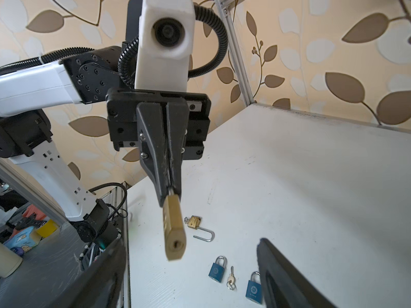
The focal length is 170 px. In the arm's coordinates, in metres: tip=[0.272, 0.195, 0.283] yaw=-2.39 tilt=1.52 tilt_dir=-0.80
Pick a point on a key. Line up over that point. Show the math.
Key: at (231, 279)
Going straight down, the gripper lands at: (189, 248)
Offset right in the image: about -0.034 m (as if seen from straight overhead; perspective puts the point's pixel right of the landing spot)
Offset up in the image: about 0.109 m (as if seen from straight overhead; perspective puts the point's pixel below the landing spot)
Image right, in the arm's axes = (cos(yaw), sin(yaw)) = (cos(-2.39), sin(-2.39)) = (-0.731, -0.683)
Image up, in the arm's axes = (-sin(yaw), cos(yaw)) = (0.683, -0.731)
Move = offset right * image right + offset up * image up = -0.034 * (-0.731, -0.683) + 0.109 * (0.683, -0.731) = (0.099, -0.056) m
New position = tip + move = (0.272, 0.195) + (0.099, -0.056) = (0.371, 0.139) m
Length of the move = sqrt(0.099^2 + (-0.056)^2) = 0.114 m
Lined up to begin with (within 0.02 m)? 0.114 >= 0.02, so no
